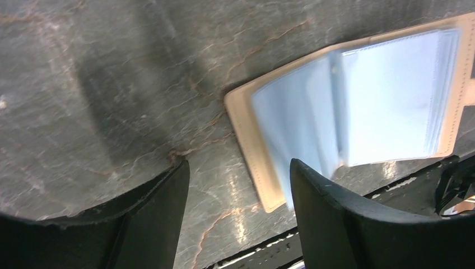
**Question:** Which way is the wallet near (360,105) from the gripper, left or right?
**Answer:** right

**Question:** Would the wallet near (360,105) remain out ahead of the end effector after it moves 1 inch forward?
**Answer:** yes

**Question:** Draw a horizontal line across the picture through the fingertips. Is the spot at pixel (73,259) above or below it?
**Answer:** below

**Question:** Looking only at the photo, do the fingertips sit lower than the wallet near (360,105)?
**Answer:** yes

